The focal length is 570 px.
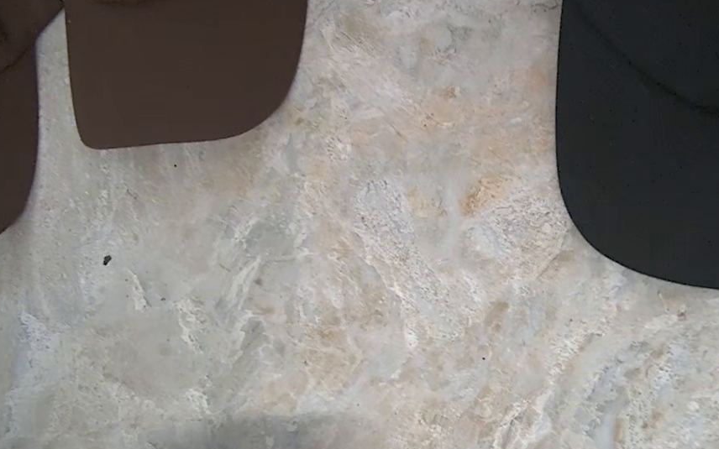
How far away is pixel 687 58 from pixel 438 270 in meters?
0.161

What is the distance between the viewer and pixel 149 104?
0.371 metres

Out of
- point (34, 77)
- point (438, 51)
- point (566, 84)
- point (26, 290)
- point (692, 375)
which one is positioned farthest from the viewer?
point (34, 77)

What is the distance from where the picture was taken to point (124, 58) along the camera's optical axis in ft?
1.258

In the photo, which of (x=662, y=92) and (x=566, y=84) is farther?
(x=566, y=84)

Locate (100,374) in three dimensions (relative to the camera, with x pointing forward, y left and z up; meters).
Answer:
(0.384, 0.156, -0.091)

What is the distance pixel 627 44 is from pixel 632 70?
12 millimetres

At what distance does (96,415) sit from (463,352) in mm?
233

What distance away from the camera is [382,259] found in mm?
338

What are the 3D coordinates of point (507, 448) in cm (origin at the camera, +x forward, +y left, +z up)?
(28.7, -8.0, -11.4)

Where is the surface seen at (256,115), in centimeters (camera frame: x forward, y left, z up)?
(37.0, 5.5, 5.6)

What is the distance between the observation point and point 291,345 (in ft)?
1.131

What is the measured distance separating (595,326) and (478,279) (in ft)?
0.229

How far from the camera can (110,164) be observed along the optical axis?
0.415 meters

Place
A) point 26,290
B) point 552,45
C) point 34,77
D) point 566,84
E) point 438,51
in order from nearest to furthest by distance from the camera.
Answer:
1. point 566,84
2. point 552,45
3. point 438,51
4. point 26,290
5. point 34,77

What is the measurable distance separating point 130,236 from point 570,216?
0.895ft

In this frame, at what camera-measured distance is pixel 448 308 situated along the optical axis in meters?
0.317

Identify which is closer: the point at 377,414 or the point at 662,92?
the point at 662,92

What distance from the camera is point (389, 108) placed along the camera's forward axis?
0.358 m

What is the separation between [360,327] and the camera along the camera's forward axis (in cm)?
33.3

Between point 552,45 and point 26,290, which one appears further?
point 26,290

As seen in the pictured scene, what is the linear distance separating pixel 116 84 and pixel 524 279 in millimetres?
259

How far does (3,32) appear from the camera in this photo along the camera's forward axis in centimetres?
43.6
